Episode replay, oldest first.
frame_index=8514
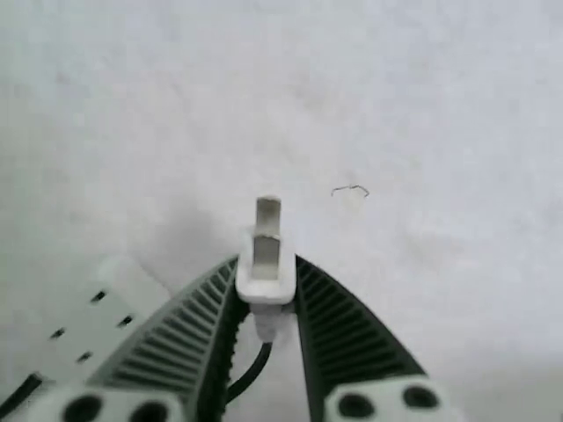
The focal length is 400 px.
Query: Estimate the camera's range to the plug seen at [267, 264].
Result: About 112 mm.
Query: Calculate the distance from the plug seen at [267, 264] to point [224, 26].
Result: About 105 mm.
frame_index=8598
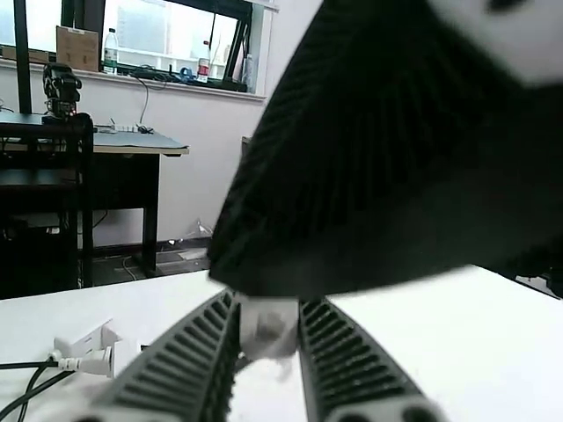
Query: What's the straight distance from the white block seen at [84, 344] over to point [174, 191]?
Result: About 2000 mm.
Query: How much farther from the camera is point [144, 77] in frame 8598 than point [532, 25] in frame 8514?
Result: 1946 mm.
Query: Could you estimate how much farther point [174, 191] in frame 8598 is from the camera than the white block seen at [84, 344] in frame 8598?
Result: About 1935 mm.
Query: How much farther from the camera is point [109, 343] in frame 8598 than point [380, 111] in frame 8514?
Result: 183 mm.
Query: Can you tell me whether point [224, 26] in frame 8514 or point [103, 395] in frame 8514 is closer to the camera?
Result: Point [103, 395] in frame 8514.
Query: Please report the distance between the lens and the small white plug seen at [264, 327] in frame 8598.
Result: About 108 mm.
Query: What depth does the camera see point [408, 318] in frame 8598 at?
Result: About 481 mm.
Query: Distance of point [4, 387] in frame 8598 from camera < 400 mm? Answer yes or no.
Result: Yes.
